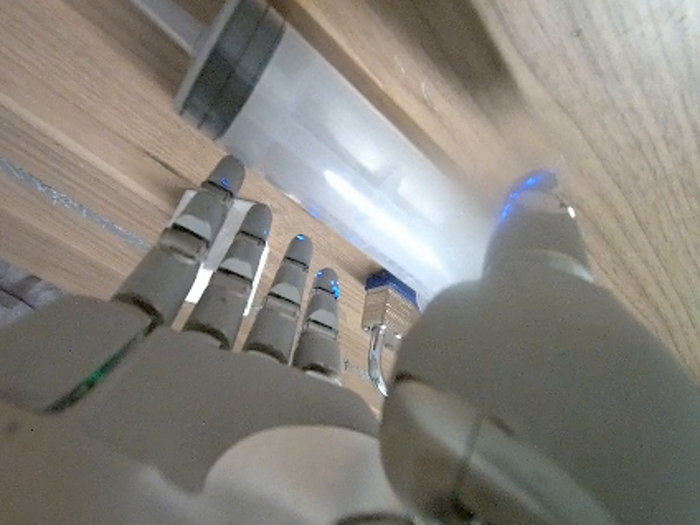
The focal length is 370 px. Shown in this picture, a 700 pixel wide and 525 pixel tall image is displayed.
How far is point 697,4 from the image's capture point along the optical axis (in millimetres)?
125

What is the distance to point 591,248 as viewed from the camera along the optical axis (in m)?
0.217

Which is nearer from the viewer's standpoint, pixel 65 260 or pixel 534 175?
pixel 534 175

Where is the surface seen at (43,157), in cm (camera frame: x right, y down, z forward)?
(-21.5, -6.8, 22.9)

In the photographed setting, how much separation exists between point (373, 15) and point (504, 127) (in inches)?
2.71

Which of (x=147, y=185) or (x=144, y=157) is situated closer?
(x=144, y=157)

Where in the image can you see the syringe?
[302, 136]

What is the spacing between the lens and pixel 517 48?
0.458 ft

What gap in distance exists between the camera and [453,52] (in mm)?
143

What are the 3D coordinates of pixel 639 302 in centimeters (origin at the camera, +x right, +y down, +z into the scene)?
(16.7, 2.2, 24.9)

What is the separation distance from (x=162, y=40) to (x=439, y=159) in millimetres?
135

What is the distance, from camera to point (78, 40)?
15.5 centimetres

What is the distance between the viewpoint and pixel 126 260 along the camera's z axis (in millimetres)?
336

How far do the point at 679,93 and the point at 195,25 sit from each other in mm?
178

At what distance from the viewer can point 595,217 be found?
0.651 feet

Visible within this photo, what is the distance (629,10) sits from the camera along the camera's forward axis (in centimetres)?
12.7

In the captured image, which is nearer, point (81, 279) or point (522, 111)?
point (522, 111)
